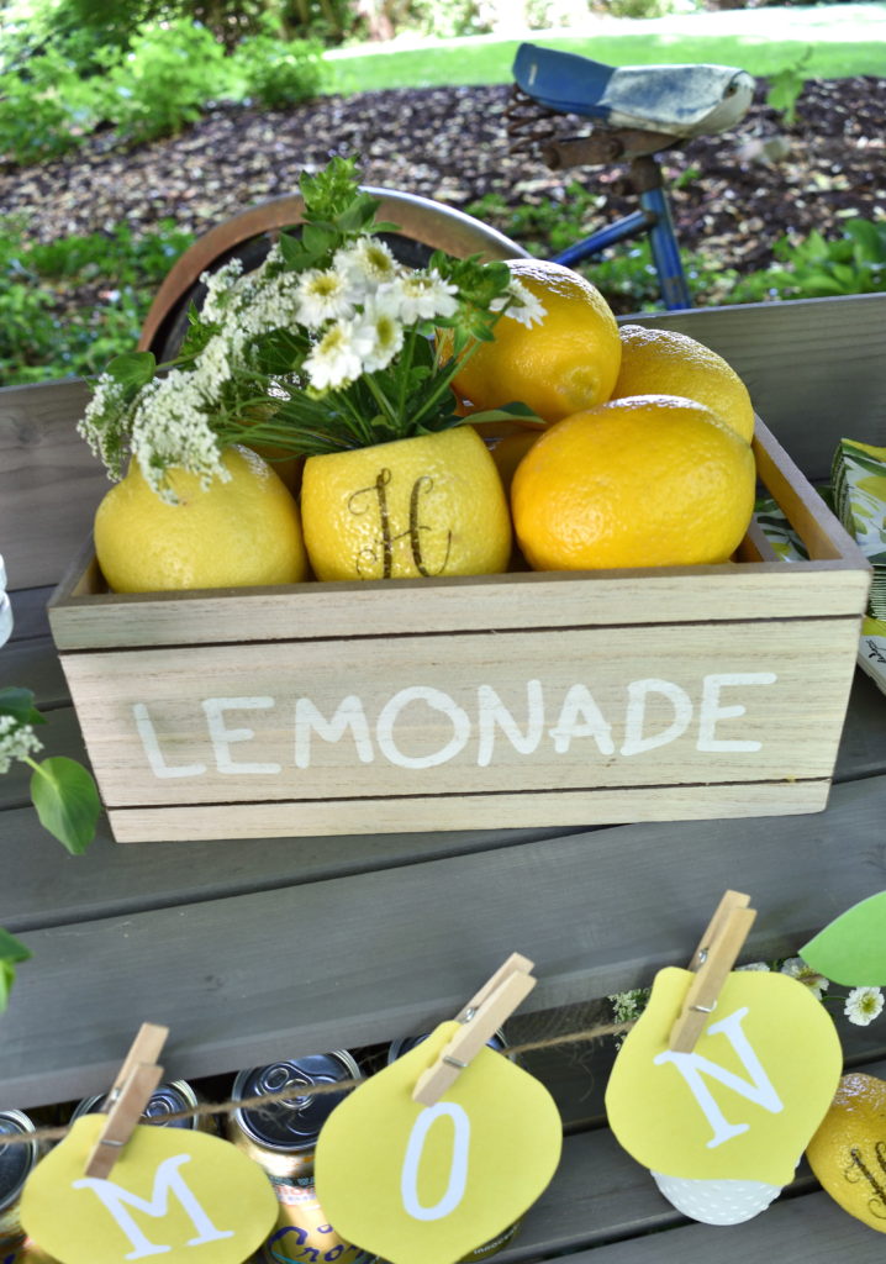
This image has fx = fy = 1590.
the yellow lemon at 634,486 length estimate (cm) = 9.2
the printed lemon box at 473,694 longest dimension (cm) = 29.9
